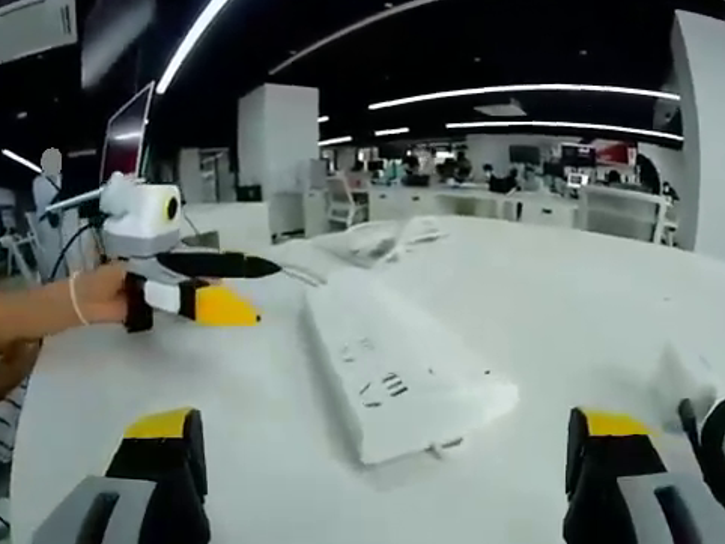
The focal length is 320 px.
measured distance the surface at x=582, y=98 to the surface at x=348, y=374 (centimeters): 552
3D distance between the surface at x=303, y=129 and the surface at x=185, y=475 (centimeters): 498
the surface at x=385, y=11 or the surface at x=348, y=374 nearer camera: surface at x=348, y=374
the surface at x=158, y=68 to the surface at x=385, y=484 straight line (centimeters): 471
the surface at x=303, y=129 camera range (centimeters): 443
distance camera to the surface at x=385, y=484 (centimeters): 13
